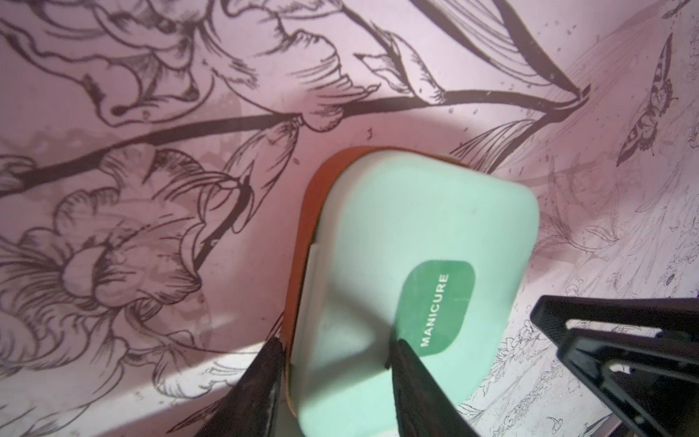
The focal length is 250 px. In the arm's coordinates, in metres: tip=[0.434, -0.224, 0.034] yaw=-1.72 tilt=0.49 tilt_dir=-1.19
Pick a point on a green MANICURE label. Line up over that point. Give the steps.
Green MANICURE label: at (438, 287)
Going straight down, the gripper lands at: (337, 353)
Gap right in the image ≈ 0.038 m
Gap up in the image ≈ 0.023 m
Image right, in the arm's axes = (cos(yaw), sin(yaw)) = (cos(-1.72), sin(-1.72)) = (-0.149, -0.989)
Image up, in the arm's axes = (-sin(yaw), cos(yaw)) = (0.989, -0.149)
Move = gap right · image right + gap up · image up = 0.038 · (-0.149, -0.989) + 0.023 · (0.989, -0.149) = (0.017, -0.041) m
Target = tip + move = (0.434, -0.224) + (0.017, -0.041) = (0.451, -0.265) m
Length of the move = √(0.017² + (-0.041)²) = 0.044 m
Lined up already (within 0.02 m)? 0.044 ≥ 0.02, so no
